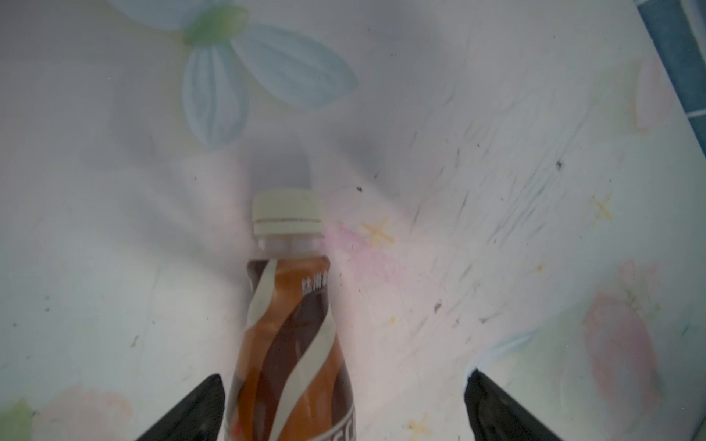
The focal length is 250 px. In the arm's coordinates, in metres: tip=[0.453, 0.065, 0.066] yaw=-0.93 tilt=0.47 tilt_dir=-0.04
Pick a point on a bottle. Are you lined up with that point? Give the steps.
Bottle: pixel (290, 401)
Where the gripper would land: (335, 354)
Error right in the image ≈ -0.020 m
Error up in the image ≈ -0.010 m
Image right, in the arm's axes = (cos(yaw), sin(yaw)) = (cos(-0.93), sin(-0.93)) = (0.598, -0.802)
Image up, in the arm's axes = (-sin(yaw), cos(yaw)) = (0.802, 0.598)
Move = error right × image right + error up × image up = -0.020 × (0.598, -0.802) + (-0.010) × (0.802, 0.598) = (-0.020, 0.010) m
Goal = tip + move = (0.453, 0.065) + (-0.020, 0.010) = (0.433, 0.075) m
Length of the move = √((-0.020)² + 0.010²) = 0.022 m
Lined up (within 0.02 m)? 0.022 ≥ 0.02, so no
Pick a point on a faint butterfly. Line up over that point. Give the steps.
Faint butterfly: pixel (300, 71)
Where the gripper would land: (335, 354)
Error right in the image ≈ -0.008 m
Error up in the image ≈ 0.125 m
Image right, in the arm's axes = (cos(yaw), sin(yaw)) = (cos(-0.93), sin(-0.93)) = (0.598, -0.802)
Image up, in the arm's axes = (-sin(yaw), cos(yaw)) = (0.802, 0.598)
Move = error right × image right + error up × image up = -0.008 × (0.598, -0.802) + 0.125 × (0.802, 0.598) = (0.095, 0.081) m
Goal = tip + move = (0.453, 0.065) + (0.095, 0.081) = (0.548, 0.146) m
Length of the move = √(0.095² + 0.081²) = 0.125 m
Lined up to begin with (within 0.02 m)? 0.125 ≥ 0.02, so no
